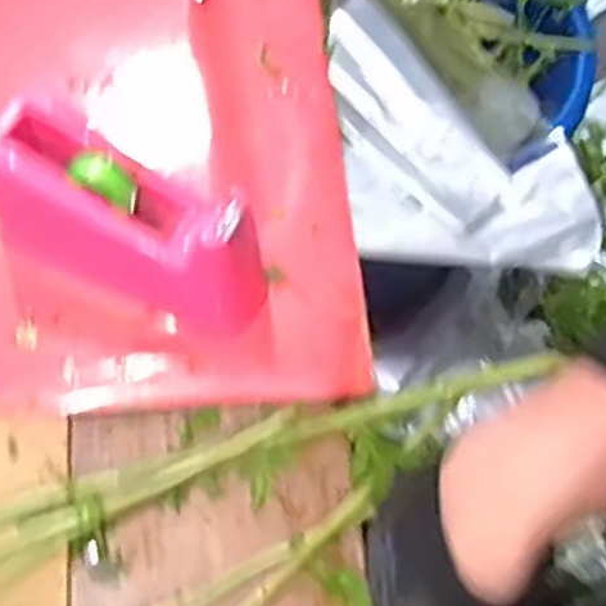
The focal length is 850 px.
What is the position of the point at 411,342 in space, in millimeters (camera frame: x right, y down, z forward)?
(171, 61, 1398)

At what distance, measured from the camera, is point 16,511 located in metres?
0.54

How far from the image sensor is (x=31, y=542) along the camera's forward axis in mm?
540

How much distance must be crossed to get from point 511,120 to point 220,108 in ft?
1.41

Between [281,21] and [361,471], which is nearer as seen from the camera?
[361,471]

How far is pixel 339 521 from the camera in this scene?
22.08 inches

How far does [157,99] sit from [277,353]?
252 mm

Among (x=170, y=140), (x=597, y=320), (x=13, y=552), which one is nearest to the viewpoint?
(x=13, y=552)

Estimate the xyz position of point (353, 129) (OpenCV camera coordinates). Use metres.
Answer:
(0.055, -0.190, 0.925)

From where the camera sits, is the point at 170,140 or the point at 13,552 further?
the point at 170,140

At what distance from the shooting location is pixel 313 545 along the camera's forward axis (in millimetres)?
550

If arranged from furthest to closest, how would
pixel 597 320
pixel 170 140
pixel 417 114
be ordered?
pixel 597 320 > pixel 417 114 > pixel 170 140

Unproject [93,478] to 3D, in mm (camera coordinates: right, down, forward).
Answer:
(-135, 112, 543)

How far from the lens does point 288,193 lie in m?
0.66

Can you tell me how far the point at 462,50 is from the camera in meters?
1.11

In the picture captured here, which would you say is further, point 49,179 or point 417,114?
point 417,114

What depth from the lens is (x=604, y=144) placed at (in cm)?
171.0

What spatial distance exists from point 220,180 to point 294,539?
0.913ft

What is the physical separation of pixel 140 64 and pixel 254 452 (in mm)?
356

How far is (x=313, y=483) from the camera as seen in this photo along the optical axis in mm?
584

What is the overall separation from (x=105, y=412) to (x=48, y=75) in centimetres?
30.7

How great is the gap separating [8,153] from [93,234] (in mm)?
78

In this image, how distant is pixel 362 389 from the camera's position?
0.60m
